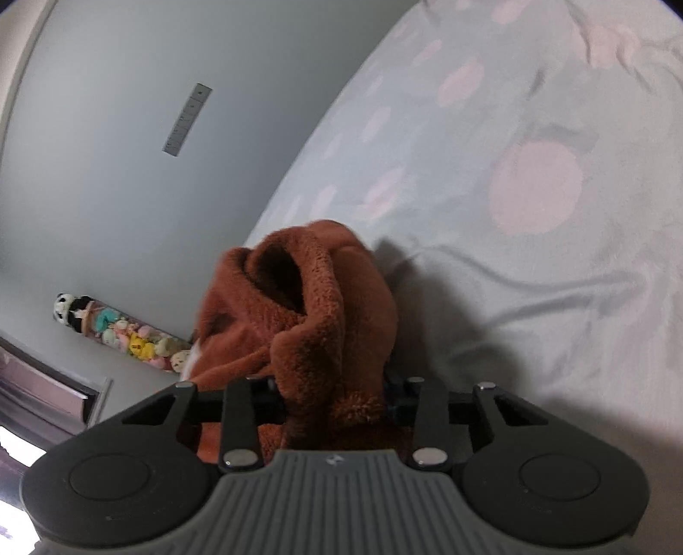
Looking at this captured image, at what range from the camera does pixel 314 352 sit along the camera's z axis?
9.8cm

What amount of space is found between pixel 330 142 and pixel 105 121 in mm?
1468

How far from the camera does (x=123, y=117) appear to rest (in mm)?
1209

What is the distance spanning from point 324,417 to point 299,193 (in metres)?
0.551

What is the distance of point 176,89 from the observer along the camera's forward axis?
1237 mm

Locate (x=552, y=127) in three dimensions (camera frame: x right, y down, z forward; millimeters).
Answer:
(128, -93, 147)

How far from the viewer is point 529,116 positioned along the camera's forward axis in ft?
0.543

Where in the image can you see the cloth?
(308, 299)

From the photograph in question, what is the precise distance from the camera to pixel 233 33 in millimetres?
1180

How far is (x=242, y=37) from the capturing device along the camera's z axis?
120.1 cm

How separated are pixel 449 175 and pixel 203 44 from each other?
5.381 feet

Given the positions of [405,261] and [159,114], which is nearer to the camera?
[405,261]

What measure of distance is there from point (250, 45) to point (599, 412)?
1755 mm

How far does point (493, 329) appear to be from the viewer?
0.137 meters

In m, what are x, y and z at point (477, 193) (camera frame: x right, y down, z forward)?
(0.086, -0.054, 0.185)

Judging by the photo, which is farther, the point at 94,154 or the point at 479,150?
the point at 94,154

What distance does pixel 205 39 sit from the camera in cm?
115.7

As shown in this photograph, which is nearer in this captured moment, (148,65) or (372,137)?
(372,137)
